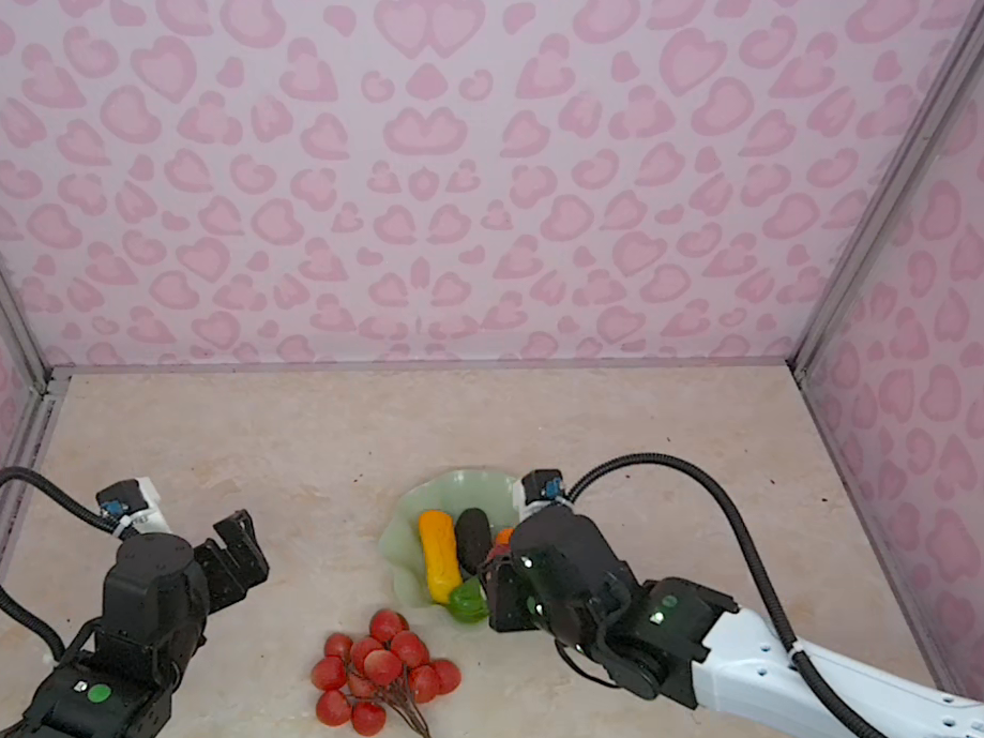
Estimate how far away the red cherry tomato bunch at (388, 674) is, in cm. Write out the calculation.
True size: about 15.5 cm
Edges: (320, 659), (456, 690)
Size in pixels = sqrt((456 - 320)^2 + (690 - 659)^2) = 139 px
Focal length: about 800 px
Distance = focal length * true size / size in pixels = 800 * 15.5 / 139 = 89.2 cm
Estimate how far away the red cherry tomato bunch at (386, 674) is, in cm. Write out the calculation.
True size: about 13.4 cm
Edges: (372, 736), (400, 613)
Size in pixels = sqrt((400 - 372)^2 + (736 - 613)^2) = 126 px
Distance = focal length * true size / size in pixels = 800 * 13.4 / 126 = 85.1 cm
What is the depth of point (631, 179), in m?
1.03
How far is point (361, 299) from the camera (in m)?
1.18
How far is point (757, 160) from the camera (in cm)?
101.4
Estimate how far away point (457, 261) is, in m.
1.13
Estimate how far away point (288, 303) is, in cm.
118.2
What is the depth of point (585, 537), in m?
0.61
